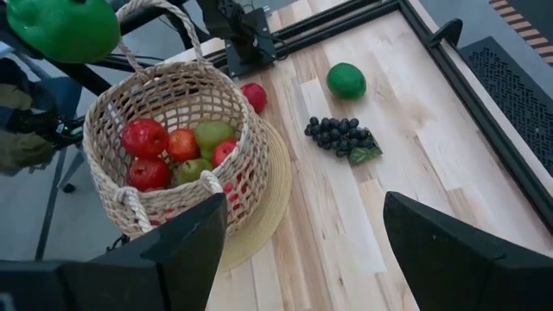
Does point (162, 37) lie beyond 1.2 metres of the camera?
yes

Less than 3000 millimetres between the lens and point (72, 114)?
yes

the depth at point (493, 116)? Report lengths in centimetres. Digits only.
47.7

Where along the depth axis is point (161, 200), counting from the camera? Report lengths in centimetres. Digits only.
37.3

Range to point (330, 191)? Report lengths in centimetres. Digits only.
51.5

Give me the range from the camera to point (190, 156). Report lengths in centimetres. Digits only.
58.3

